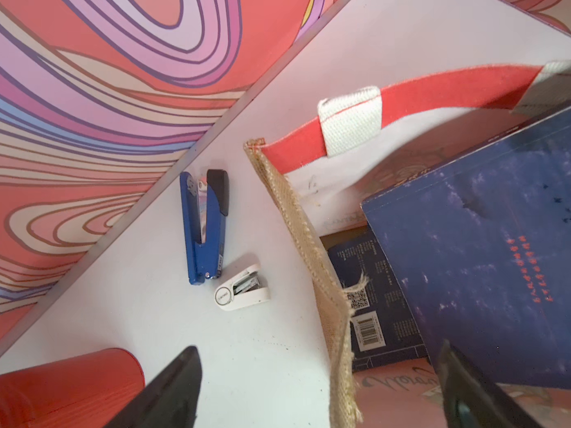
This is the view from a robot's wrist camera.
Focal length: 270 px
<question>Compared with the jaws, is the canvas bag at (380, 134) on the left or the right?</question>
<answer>right</answer>
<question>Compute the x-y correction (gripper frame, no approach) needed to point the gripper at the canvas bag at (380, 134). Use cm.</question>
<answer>4.2 cm to the right / 4.6 cm up</answer>
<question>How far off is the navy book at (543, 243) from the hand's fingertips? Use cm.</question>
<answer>15.7 cm</answer>
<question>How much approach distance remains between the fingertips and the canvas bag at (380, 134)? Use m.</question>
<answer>0.125 m</answer>
